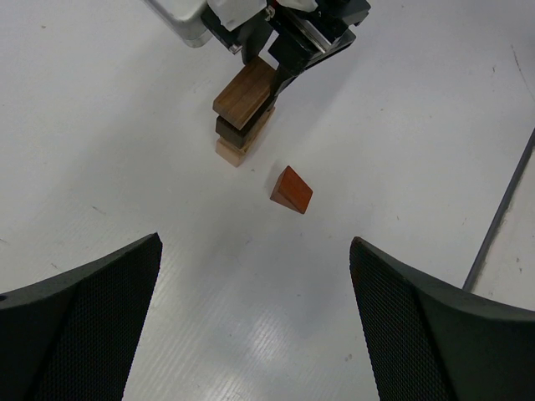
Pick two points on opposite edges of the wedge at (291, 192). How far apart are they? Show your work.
True size ≈ 3.3 cm
Edge pixels: (286, 206), (299, 177)
Size in the image = √((299 − 286)² + (206 − 177)²) = 32 px
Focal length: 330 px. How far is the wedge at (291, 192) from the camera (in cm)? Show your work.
Depth = focal length × true size ÷ size in the image = 330 × 3.3 ÷ 32 = 34.0 cm
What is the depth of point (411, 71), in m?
0.43
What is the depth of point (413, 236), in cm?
38.2
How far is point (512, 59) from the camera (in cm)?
46.7
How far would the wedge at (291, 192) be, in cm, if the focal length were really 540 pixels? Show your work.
Depth = focal length × true size ÷ size in the image = 540 × 3.3 ÷ 32 = 55.7 cm
